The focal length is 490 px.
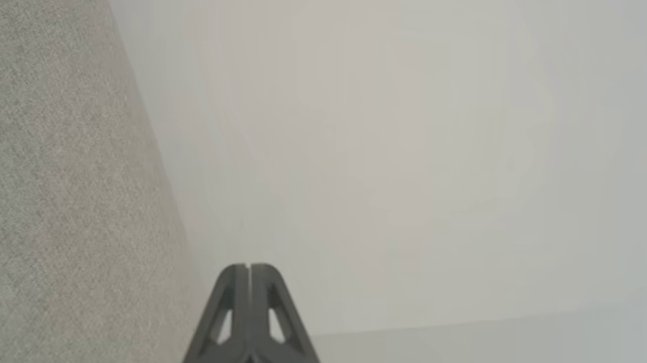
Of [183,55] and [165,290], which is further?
[183,55]

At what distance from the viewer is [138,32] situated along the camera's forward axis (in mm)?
573

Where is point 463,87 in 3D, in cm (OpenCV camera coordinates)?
(16.9, -11.4, 64.2)

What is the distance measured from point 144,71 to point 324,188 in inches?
11.10

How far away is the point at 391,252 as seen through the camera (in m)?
0.756

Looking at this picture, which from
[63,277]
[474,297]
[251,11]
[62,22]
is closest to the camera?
[63,277]

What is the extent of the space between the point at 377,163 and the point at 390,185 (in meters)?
0.040

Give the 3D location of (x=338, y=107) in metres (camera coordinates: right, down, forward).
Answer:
(0.017, -0.093, 0.640)

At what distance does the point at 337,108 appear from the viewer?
2.099 ft

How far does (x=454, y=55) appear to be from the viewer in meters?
0.622

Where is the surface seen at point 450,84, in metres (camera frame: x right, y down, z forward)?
(0.153, -0.117, 0.638)

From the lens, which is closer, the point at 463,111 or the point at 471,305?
the point at 463,111

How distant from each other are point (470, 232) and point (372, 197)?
161 mm

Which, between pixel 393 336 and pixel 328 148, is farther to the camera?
pixel 393 336

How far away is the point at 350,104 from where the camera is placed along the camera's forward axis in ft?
2.095

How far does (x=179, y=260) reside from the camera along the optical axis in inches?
16.31

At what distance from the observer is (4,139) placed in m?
0.202

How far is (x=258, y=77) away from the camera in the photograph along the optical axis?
24.10 inches

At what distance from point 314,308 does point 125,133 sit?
526 millimetres

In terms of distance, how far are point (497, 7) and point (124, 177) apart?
467mm

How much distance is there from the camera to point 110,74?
34.1 cm

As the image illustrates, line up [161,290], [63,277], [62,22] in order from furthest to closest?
1. [161,290]
2. [62,22]
3. [63,277]

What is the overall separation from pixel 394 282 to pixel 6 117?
658 mm
